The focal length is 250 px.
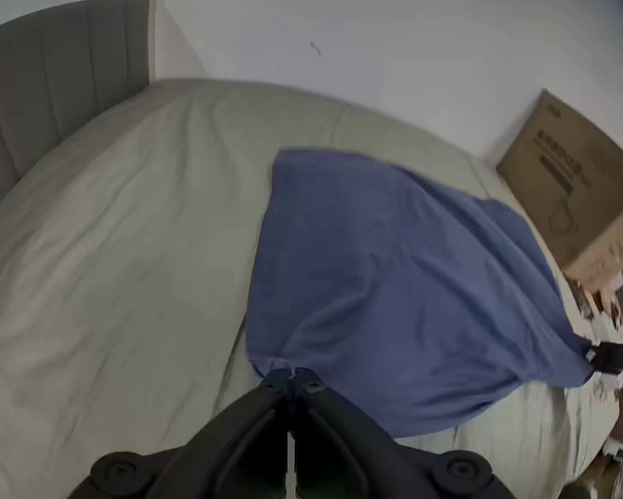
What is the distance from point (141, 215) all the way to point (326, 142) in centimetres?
36.4

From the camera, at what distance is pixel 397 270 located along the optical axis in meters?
0.296

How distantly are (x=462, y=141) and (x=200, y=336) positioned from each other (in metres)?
1.152

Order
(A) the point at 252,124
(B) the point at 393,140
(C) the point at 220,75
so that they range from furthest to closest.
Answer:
(C) the point at 220,75 > (B) the point at 393,140 > (A) the point at 252,124

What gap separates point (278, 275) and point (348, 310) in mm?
80

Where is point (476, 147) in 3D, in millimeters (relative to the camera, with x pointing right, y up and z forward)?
(737, 461, 888)

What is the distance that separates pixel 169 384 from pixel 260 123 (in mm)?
481

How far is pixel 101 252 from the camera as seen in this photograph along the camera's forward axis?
201 millimetres

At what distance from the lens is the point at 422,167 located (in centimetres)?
53.7

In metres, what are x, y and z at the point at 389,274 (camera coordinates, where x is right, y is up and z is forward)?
(0.094, -0.029, 0.286)

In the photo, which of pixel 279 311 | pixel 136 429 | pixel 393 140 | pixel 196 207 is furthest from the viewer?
pixel 393 140

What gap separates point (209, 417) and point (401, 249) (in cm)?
29.3

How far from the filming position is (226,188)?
1.010 ft

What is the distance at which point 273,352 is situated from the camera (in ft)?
0.638

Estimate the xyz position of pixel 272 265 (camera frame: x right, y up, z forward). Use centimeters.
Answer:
(-4.1, -1.7, 25.2)

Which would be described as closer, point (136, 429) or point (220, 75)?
point (136, 429)

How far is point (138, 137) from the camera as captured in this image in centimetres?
35.0

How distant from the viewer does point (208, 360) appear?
17.4 cm

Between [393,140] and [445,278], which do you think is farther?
[393,140]

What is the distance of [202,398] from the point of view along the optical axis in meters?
0.154

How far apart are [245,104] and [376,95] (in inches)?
20.32

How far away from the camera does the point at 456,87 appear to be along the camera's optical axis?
70.8 centimetres

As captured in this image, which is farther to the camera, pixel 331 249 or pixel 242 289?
pixel 331 249
